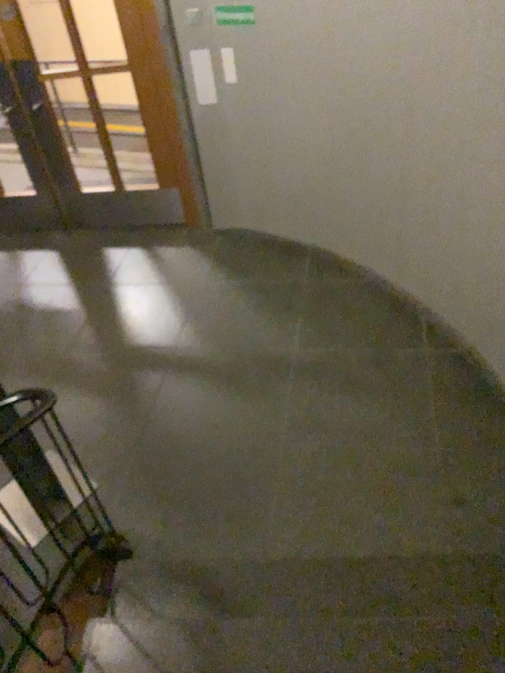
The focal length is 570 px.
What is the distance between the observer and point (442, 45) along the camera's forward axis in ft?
8.02

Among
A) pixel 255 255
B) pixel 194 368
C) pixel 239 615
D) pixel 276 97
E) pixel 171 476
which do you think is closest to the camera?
pixel 239 615

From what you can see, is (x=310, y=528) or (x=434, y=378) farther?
(x=434, y=378)

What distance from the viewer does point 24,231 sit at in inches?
188

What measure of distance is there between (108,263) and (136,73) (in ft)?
4.39

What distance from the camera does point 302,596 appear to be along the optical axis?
201 centimetres

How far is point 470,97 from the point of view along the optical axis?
2406 mm

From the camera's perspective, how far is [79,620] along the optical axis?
79.4 inches

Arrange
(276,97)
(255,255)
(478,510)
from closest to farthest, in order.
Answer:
(478,510), (276,97), (255,255)

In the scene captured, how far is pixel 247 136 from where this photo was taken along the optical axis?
3801 millimetres

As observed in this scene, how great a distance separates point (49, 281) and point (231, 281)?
4.54 ft

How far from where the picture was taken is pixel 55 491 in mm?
2332

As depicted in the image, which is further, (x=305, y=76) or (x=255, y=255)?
(x=255, y=255)

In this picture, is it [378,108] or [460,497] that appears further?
[378,108]

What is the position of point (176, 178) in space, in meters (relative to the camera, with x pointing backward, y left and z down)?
(-4.30, 0.57, -1.14)

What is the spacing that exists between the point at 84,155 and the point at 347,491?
3.26m

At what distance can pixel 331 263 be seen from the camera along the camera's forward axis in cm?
386

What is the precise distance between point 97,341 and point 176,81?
1781 mm

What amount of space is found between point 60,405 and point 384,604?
6.38 feet

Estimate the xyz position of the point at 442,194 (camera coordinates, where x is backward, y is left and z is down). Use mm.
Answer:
(-2807, -943, -667)

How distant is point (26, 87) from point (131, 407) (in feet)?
8.62

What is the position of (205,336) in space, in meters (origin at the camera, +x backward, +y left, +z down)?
(-3.44, 0.28, 0.04)

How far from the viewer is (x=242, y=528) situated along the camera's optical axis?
2.43 meters
